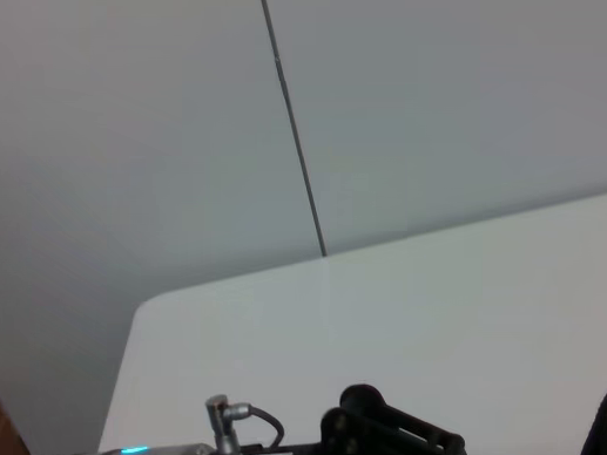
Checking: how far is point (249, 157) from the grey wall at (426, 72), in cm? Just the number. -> 17.3
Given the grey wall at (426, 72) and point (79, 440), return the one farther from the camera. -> point (79, 440)
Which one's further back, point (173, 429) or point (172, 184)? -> point (172, 184)
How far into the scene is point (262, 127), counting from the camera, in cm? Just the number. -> 62.4
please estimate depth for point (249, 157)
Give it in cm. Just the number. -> 63.6
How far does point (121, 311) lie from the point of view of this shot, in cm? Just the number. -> 70.7
